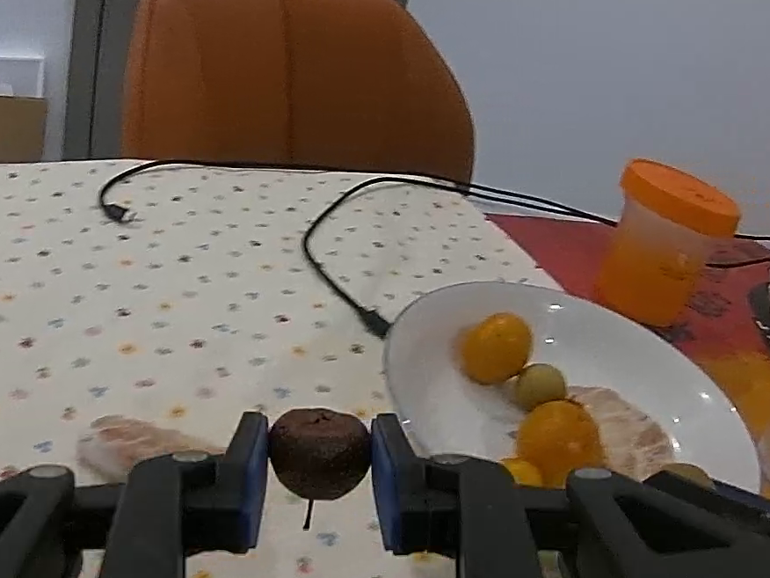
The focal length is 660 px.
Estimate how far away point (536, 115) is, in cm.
126.2
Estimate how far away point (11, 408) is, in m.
0.27
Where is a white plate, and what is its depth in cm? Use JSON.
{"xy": [669, 379], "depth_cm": 34.3}
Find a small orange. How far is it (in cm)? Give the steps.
Location: (493, 352)
Opposite edges: (463, 370), (529, 328)
Span in pixels = sqrt((529 - 463)**2 + (370 - 328)**2) = 78 px
Actual span ~ 4.2 cm
Depth = focal length * actual span / span in pixels = 660 * 4.2 / 78 = 35.5 cm
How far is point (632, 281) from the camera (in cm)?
46.5
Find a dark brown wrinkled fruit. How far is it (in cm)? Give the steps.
Location: (317, 447)
Opposite edges: (319, 408), (319, 500)
Span in pixels = 500 - 408 = 92 px
Actual span ~ 2.0 cm
Depth = focal length * actual span / span in pixels = 660 * 2.0 / 92 = 14.3 cm
